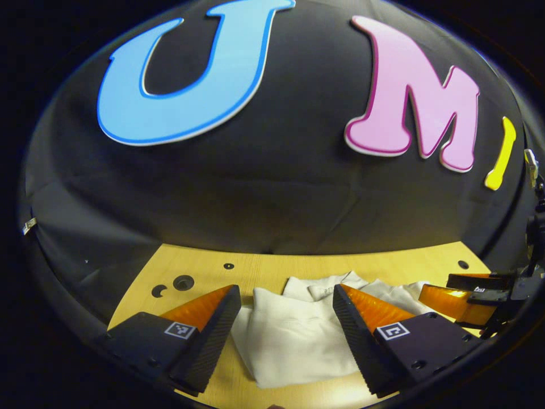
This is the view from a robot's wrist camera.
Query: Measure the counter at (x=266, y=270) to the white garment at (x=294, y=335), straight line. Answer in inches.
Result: about 7.6 inches
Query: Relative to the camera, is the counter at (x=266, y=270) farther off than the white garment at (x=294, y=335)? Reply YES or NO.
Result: YES
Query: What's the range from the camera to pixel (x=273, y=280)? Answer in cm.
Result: about 36.8 centimetres
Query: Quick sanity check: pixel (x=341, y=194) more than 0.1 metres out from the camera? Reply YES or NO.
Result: YES
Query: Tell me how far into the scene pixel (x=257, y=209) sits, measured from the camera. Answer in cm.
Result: about 31.2 centimetres
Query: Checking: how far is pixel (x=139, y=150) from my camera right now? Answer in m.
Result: about 0.229 metres
